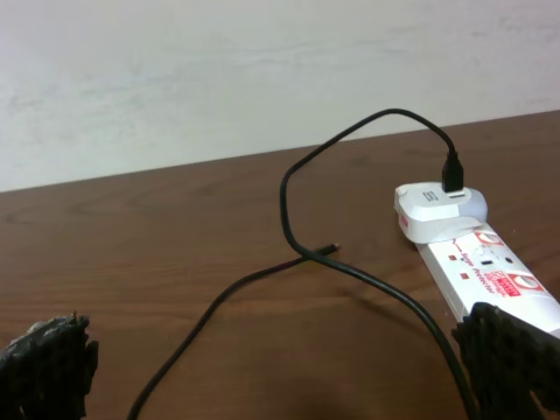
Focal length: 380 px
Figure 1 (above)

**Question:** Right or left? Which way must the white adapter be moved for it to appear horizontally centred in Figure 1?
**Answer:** Left.

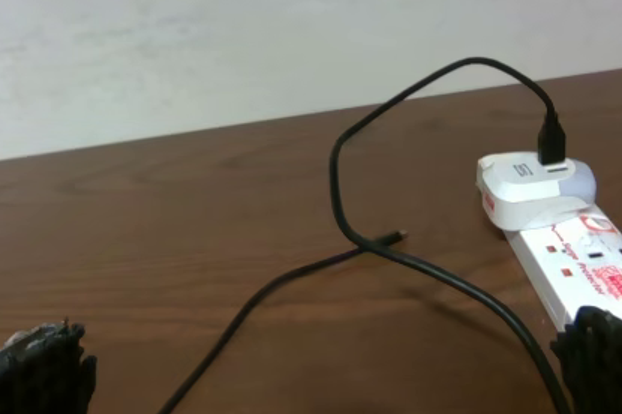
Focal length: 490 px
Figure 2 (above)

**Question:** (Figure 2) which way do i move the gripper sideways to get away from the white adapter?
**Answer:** Left.

